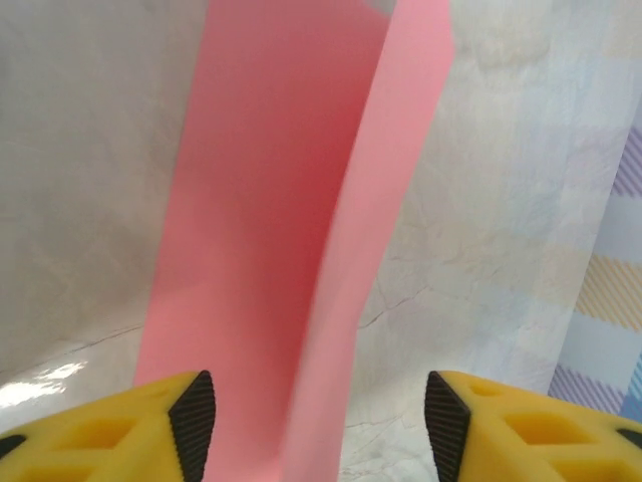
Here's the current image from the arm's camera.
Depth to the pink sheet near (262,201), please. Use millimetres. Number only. 128
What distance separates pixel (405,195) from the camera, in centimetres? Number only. 18.2
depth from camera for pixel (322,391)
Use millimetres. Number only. 179
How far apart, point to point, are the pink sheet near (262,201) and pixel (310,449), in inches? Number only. 4.9
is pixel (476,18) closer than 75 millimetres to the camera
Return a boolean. false
